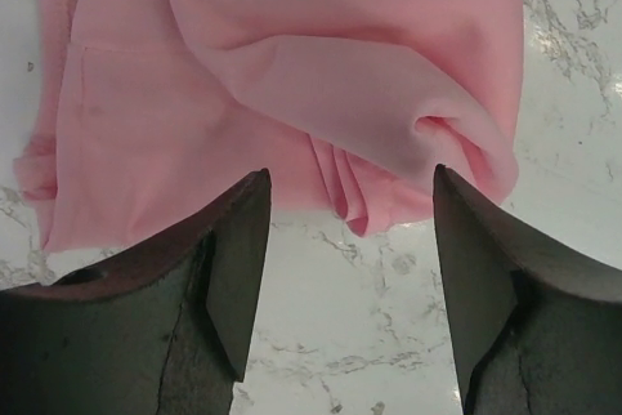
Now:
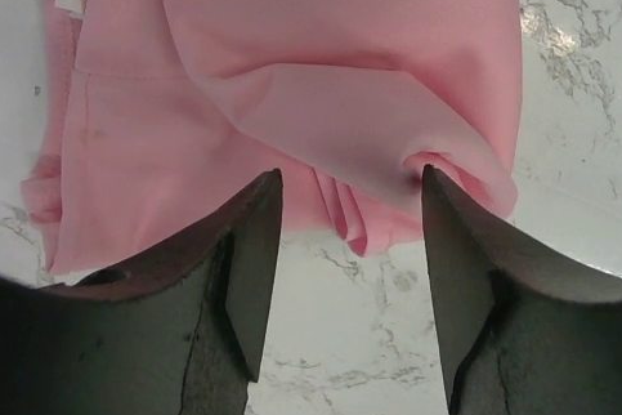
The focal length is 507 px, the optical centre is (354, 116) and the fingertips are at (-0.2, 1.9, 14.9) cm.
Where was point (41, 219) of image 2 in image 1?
[35, 197]
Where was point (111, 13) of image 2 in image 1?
out of view
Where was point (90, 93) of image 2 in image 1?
[86, 67]
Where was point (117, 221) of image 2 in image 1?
[114, 199]
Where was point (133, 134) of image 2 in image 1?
[130, 110]
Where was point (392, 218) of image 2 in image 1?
[392, 197]
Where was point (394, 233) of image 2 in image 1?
[395, 213]
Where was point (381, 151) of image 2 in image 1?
[385, 124]
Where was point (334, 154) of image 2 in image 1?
[338, 127]
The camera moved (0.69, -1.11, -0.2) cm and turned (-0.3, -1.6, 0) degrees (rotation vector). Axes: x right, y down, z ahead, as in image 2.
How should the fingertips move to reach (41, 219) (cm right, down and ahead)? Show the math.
Match in image 1: (35, 197)
Lens distortion: small
Corrected for the turn = (35, 197) rotated by (0.3, 1.6, 0) degrees = (55, 193)
Shift in y = 193 - 219 = -26 px
Pixels from centre = 193 - 116 = 77 px
Depth = (focal length × move down - pixels from centre × move ahead) / shift = (507 × (-1.11) - 77 × (-0.2)) / (-26) = (-562.77 - (-15.4)) / (-26) = -547.37 / (-26) = 21.1 cm
Right of the camera ≈ -13.2 cm
Down from the camera ≈ 4.4 cm
Offset = (right, down, depth) - fingertips = (-13.2, 4.4, 21.1) - (-0.2, 1.9, 14.9) = (-13.0, 2.5, 6.2) cm
Between the fingers? no
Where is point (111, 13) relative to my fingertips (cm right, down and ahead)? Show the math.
Match in image 1: out of view, so can't triangulate
Depth by eye ≈ 20.0 cm
Right of the camera = (x - centre x) × depth / focal length = (111 - 354) × 20.0 / 507 = -9.6 cm
Down from the camera = (y - centre y) × depth / focal length = (13 - 116) × 20.0 / 507 = -4.1 cm
Offset = (right, down, depth) - fingertips = (-9.6, -4.1, 20.0) - (-0.2, 1.9, 14.9) = (-9.4, -6.0, 5.1) cm
Between the fingers? no
